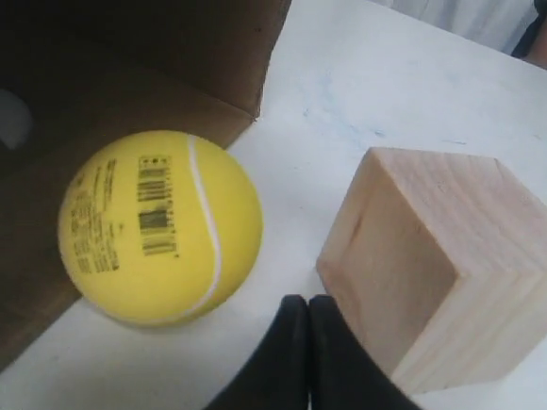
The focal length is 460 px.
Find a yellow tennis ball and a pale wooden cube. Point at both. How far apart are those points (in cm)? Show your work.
Yellow tennis ball: at (160, 216), depth: about 12.2 cm
Pale wooden cube: at (449, 269), depth: about 12.5 cm
Difference across the image: about 7.8 cm
Depth difference = 12.5 - 12.2 = 0.3 cm
Distance = sqrt(difference across the image^2 + depth difference^2) = sqrt(7.8^2 + 0.3^2) = 7.8 cm
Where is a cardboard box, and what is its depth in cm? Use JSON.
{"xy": [109, 70], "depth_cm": 27.8}
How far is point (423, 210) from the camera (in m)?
0.141
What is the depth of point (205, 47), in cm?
26.6
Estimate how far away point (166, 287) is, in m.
0.123
